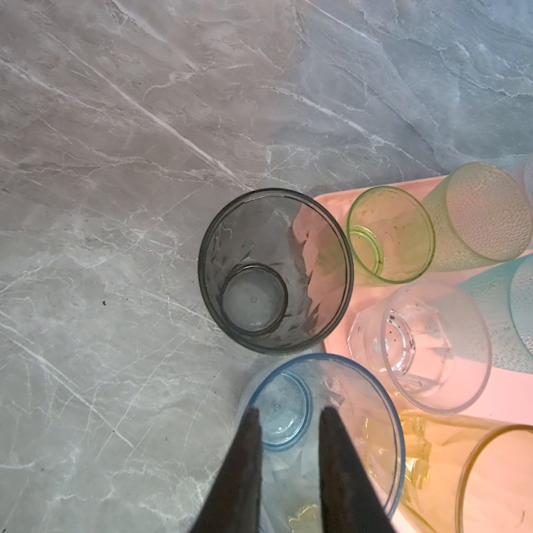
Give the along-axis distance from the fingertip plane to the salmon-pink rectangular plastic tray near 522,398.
17.1 centimetres

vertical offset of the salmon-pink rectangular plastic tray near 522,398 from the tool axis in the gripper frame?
down 20.3 centimetres

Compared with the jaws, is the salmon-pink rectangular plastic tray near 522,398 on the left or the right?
right

